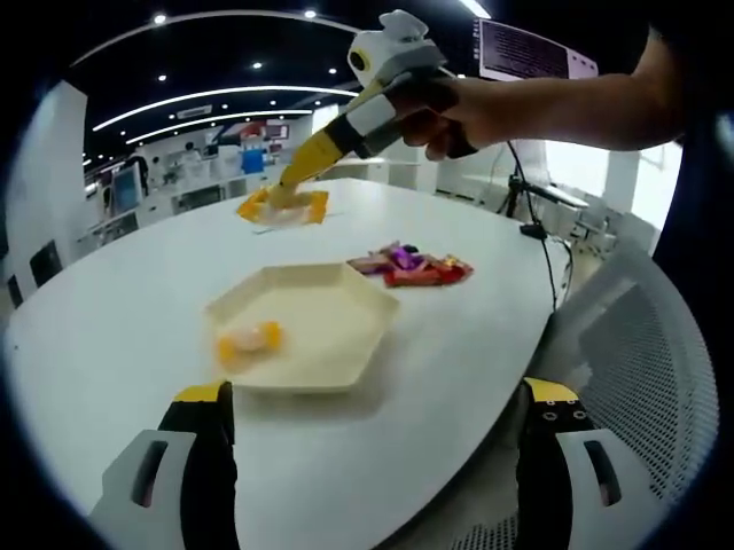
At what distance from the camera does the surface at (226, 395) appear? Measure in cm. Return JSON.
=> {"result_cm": 8.9}
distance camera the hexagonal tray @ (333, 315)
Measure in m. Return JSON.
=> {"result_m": 0.278}
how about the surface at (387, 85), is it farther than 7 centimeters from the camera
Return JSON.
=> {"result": true}
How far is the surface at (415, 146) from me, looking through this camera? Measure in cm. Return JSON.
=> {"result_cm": 21.5}
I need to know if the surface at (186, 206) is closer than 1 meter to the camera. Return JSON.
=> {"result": false}
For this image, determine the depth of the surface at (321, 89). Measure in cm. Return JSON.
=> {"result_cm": 430.4}
